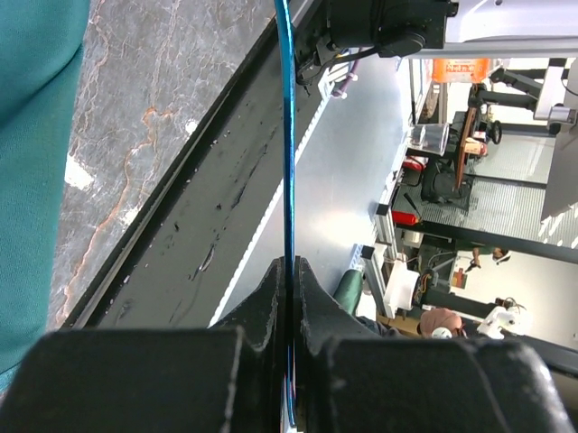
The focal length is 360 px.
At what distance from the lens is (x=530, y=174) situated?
3686 millimetres

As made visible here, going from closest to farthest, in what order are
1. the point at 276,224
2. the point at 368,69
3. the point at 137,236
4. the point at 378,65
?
the point at 137,236 → the point at 276,224 → the point at 368,69 → the point at 378,65

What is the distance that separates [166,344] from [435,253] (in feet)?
16.306

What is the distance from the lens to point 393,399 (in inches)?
1.17

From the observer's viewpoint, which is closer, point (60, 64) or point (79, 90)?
point (60, 64)

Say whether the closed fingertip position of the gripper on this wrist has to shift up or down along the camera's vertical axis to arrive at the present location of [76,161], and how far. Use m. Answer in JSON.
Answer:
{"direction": "up", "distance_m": 0.052}

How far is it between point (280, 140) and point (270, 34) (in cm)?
10.6

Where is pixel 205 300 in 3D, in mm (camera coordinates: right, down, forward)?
(-85, 79, 338)

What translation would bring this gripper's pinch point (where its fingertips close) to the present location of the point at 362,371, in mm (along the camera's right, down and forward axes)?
(8, -5, -118)

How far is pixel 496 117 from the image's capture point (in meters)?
3.869

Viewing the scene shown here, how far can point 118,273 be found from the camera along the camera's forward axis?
251mm

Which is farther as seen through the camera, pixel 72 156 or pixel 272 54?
pixel 272 54

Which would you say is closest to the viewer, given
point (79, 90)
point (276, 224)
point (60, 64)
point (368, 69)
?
point (60, 64)

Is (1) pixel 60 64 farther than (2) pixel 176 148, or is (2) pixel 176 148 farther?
(2) pixel 176 148

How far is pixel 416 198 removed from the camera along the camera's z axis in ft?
12.339

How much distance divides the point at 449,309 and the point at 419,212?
3093mm

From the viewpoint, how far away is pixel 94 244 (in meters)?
0.229

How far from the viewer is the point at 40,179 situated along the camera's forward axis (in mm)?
177

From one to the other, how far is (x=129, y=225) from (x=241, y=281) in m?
0.163

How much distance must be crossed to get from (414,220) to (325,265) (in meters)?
3.334

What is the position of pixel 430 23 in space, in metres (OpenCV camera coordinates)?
(0.138, -0.198, 0.357)

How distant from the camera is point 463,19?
349 mm

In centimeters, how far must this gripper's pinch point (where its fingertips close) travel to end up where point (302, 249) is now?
35.9

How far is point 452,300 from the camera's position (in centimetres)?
97.6

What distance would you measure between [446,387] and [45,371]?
35mm

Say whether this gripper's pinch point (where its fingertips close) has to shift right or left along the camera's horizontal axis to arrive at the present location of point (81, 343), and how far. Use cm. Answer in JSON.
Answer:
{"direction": "left", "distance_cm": 1.8}

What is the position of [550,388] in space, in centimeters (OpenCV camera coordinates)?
(2.2, 1.5, 3.1)
